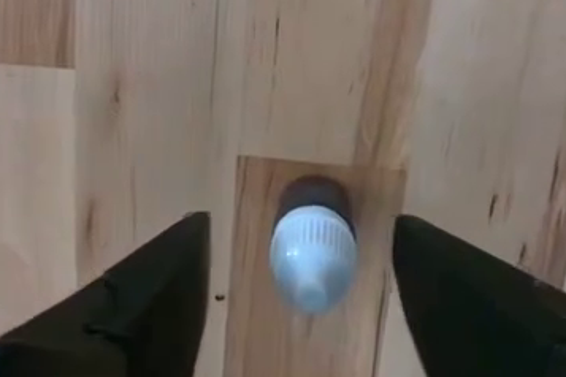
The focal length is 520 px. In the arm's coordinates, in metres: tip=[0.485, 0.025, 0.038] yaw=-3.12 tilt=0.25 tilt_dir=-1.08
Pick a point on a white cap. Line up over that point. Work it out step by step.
White cap: pixel (313, 252)
Where the gripper would land: (313, 241)
Error right in the picture ≈ 0.000 m
Error up in the picture ≈ 0.001 m
Picture right, in the arm's axes = (cos(yaw), sin(yaw)) = (cos(-3.12), sin(-3.12)) = (-1.000, -0.022)
Picture up, in the arm's axes = (-sin(yaw), cos(yaw)) = (0.022, -1.000)
Move = error right × picture right + error up × picture up = 0.000 × (-1.000, -0.022) + 0.001 × (0.022, -1.000) = (0.000, -0.001) m
Goal = tip + move = (0.485, 0.025) + (0.000, -0.001) = (0.485, 0.024) m
Length of the move = √(0.000² + (-0.001)²) = 0.001 m
Lined up already (within 0.02 m)? 0.001 < 0.02, so yes
